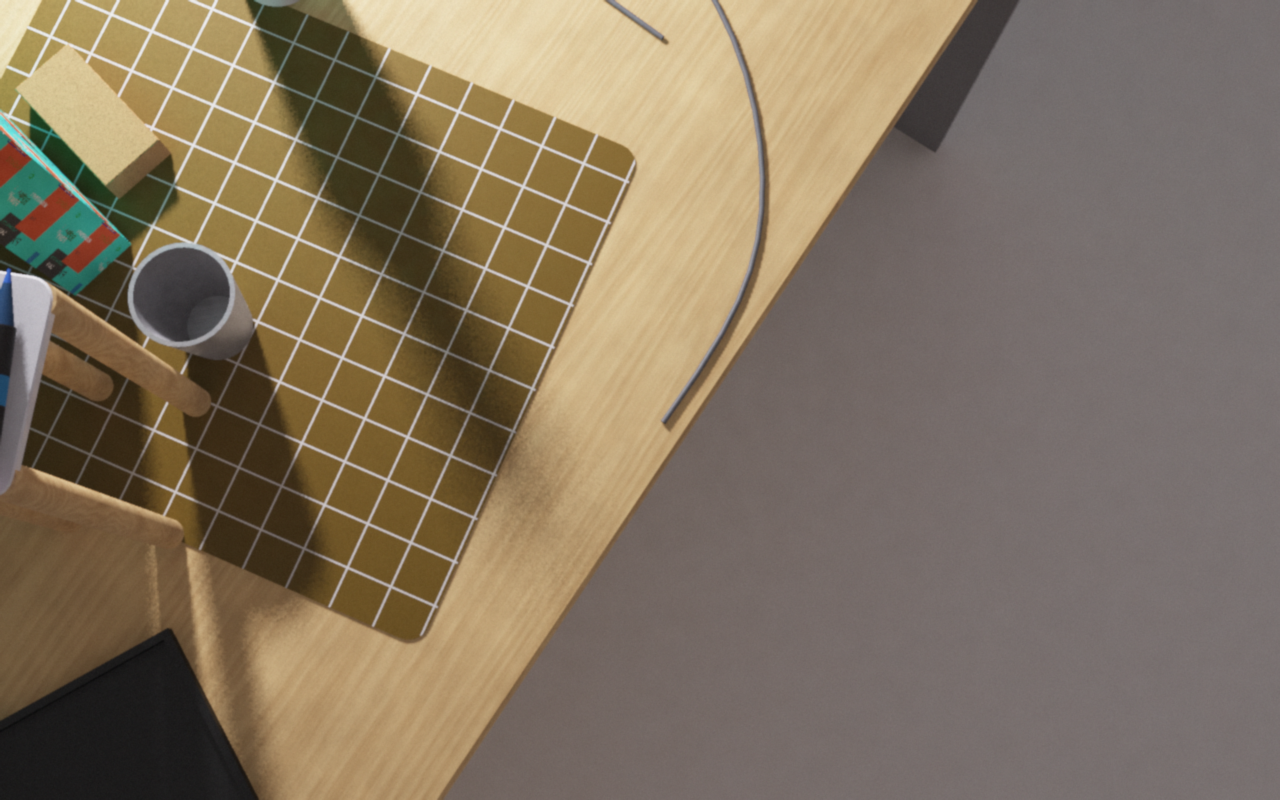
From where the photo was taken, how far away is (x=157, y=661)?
42.63 inches

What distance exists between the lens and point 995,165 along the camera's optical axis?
6.648 ft

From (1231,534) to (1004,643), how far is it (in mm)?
300

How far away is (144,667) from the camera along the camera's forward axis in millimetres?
1082

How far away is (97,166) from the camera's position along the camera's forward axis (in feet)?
3.646

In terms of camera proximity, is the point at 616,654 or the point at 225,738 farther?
the point at 616,654

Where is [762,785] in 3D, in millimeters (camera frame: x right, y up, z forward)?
(141, -443, 1900)

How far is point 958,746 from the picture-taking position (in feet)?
6.256

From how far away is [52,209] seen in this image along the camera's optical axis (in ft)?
3.318

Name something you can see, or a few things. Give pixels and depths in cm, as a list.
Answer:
- cup (190, 302): 111.3 cm

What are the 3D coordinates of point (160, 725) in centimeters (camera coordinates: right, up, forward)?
(-31.2, -21.2, 107.6)

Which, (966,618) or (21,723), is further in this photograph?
(966,618)

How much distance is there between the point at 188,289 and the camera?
1098 mm

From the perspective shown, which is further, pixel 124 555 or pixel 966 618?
pixel 966 618

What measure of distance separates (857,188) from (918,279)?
0.442ft

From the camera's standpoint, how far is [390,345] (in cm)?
112.1

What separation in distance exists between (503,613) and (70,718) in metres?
0.289

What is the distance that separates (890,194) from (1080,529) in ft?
1.516
